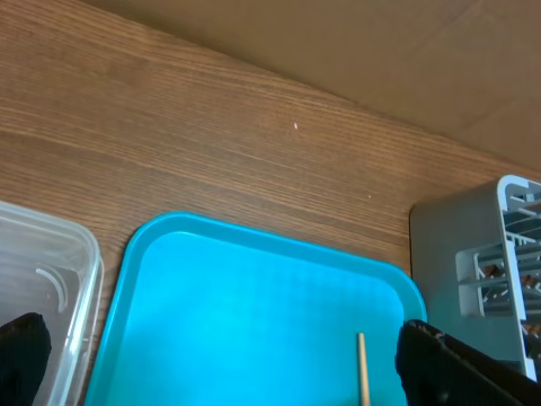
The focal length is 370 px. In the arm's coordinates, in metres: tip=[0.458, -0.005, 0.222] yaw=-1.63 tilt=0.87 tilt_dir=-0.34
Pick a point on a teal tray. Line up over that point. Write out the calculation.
Teal tray: pixel (244, 305)
Spot straight below the gripper: (136, 340)
Offset right in the image ≈ 0.092 m
Offset up in the image ≈ 0.031 m
Image right, in the arm's axes = (cos(yaw), sin(yaw)) = (cos(-1.63), sin(-1.63)) = (-0.059, -0.998)
Image up, in the arm's axes = (-sin(yaw), cos(yaw)) = (0.998, -0.059)
Move = offset right × image right + offset up × image up = 0.092 × (-0.059, -0.998) + 0.031 × (0.998, -0.059) = (0.026, -0.094) m
New position = tip + move = (0.458, -0.005) + (0.026, -0.094) = (0.484, -0.099) m
Length of the move = √(0.026² + (-0.094)²) = 0.098 m
Lined up to begin with (within 0.02 m)? 0.098 ≥ 0.02, so no
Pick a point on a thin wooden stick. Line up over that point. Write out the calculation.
Thin wooden stick: pixel (362, 342)
Spot straight below the gripper: (136, 340)
Offset right in the image ≈ 0.214 m
Offset up in the image ≈ 0.000 m
Image right, in the arm's axes = (cos(yaw), sin(yaw)) = (cos(-1.63), sin(-1.63)) = (-0.059, -0.998)
Image up, in the arm's axes = (-sin(yaw), cos(yaw)) = (0.998, -0.059)
Move = offset right × image right + offset up × image up = 0.214 × (-0.059, -0.998) + 0.000 × (0.998, -0.059) = (-0.013, -0.214) m
New position = tip + move = (0.458, -0.005) + (-0.013, -0.214) = (0.445, -0.219) m
Length of the move = √((-0.013)² + (-0.214)²) = 0.214 m
Lined up to begin with (within 0.02 m)? 0.214 ≥ 0.02, so no
